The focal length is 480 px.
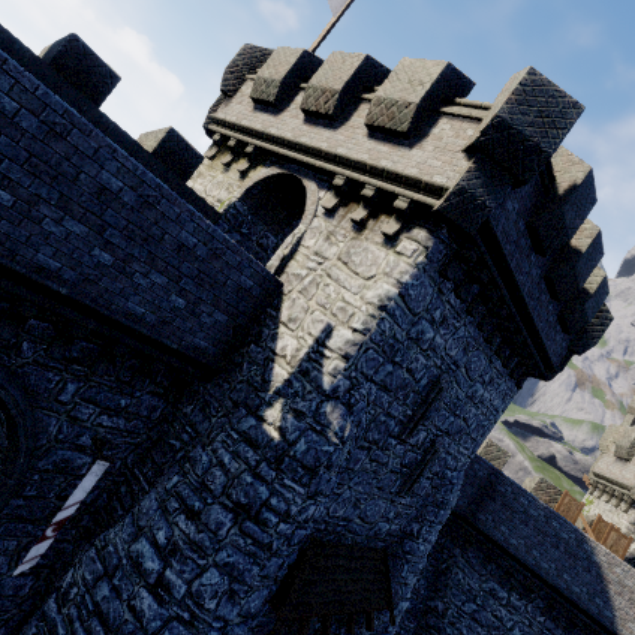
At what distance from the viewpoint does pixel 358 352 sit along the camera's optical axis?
32.6ft

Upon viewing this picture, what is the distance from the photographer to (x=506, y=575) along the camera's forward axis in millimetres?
22013

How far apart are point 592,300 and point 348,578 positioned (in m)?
10.6

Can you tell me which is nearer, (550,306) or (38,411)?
(38,411)

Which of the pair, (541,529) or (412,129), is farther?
(541,529)

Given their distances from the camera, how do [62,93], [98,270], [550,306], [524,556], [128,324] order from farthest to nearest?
[524,556] > [550,306] > [62,93] > [128,324] > [98,270]

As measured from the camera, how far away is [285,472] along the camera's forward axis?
31.4 feet

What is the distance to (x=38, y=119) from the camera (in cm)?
670

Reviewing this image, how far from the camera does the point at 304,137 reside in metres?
12.7

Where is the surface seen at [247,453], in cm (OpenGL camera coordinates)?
(-142, -271, -982)

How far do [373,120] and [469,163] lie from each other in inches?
113

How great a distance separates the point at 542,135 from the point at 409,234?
3.07 meters

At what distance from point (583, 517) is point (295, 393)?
72.0ft

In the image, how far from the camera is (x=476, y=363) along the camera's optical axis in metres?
13.8

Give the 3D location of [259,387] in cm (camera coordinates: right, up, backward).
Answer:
(-128, -150, -1059)

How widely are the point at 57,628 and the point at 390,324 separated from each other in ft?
29.3

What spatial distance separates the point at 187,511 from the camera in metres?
9.76

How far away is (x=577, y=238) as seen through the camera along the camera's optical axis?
42.2 ft

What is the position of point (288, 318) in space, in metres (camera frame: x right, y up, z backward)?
(-0.69, 0.02, -11.01)

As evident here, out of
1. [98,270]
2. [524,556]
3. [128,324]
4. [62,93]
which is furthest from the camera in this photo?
[524,556]

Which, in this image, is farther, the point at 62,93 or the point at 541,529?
the point at 541,529

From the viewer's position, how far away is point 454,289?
36.7 feet

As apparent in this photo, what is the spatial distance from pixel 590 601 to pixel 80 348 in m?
22.8
